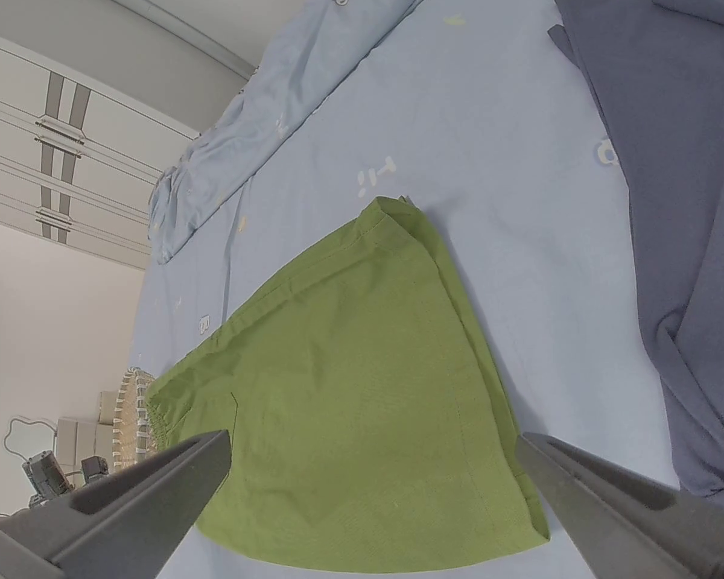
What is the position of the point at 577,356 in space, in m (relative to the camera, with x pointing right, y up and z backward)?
(0.118, -0.037, -0.149)

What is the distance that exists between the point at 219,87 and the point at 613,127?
1.555 m

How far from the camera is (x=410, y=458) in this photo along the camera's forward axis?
18.0cm

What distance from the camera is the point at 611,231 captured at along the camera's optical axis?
15.0cm

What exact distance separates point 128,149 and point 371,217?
146.1 cm

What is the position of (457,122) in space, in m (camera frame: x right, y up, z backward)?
(0.085, 0.149, -0.252)

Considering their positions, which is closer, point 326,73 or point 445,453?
point 445,453

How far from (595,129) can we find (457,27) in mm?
236

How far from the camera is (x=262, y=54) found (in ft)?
4.089

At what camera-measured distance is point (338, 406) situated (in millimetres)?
243

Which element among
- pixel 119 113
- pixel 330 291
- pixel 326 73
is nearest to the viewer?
pixel 330 291

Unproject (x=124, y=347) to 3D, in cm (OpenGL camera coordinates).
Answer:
(-251.0, -60.9, -280.5)

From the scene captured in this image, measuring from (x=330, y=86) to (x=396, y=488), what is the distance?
0.516 metres

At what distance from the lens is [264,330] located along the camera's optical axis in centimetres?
32.3

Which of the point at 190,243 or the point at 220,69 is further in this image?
the point at 220,69

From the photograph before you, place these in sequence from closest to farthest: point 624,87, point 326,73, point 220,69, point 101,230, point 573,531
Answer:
point 573,531
point 624,87
point 326,73
point 220,69
point 101,230

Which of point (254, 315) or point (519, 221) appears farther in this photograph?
point (254, 315)

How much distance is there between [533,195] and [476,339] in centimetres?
10.4

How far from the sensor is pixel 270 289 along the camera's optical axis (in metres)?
0.299

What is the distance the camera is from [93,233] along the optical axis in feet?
5.336

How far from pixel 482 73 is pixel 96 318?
12.374 ft

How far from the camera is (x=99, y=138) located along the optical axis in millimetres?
1002

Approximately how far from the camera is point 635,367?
126mm
